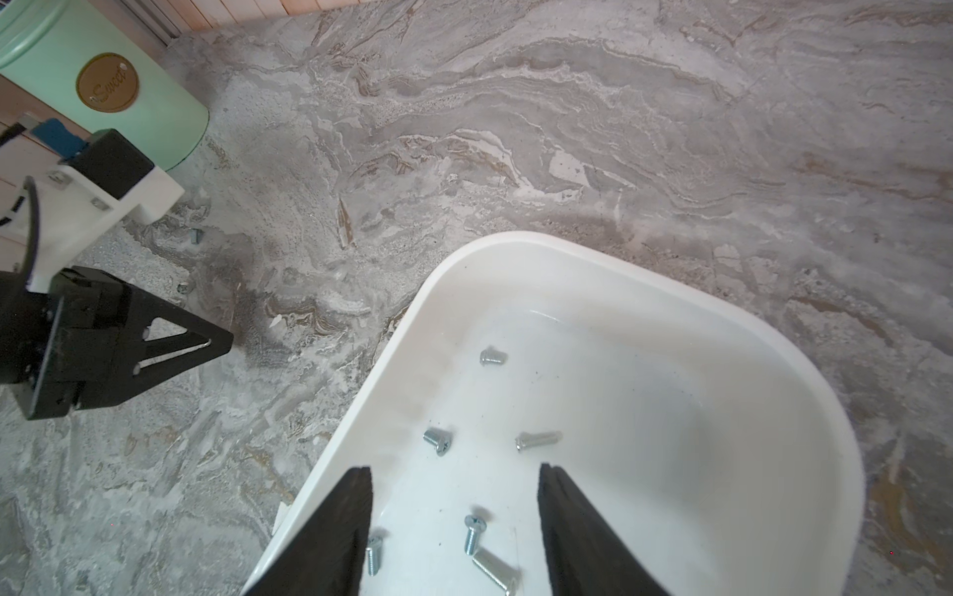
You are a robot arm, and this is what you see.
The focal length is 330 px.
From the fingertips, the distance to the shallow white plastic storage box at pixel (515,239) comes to 10.6 cm.
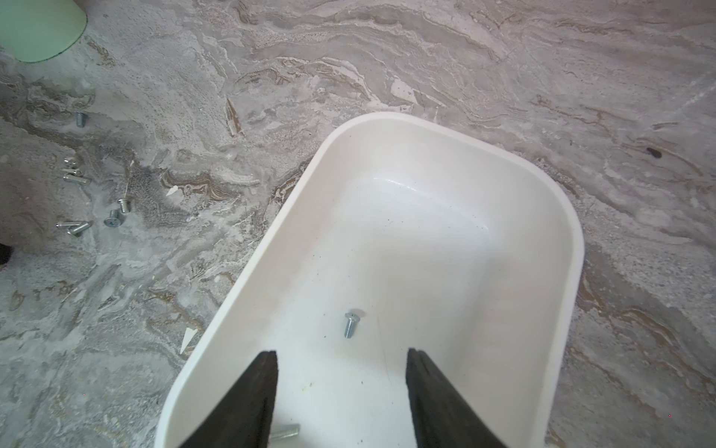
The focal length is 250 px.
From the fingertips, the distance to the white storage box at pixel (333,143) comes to 13.1 cm.
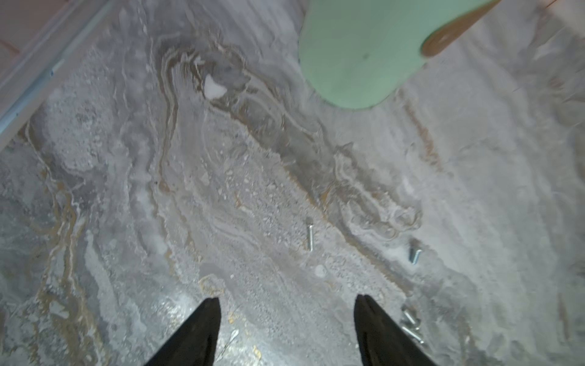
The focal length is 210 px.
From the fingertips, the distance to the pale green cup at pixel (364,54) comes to 14.6 cm.
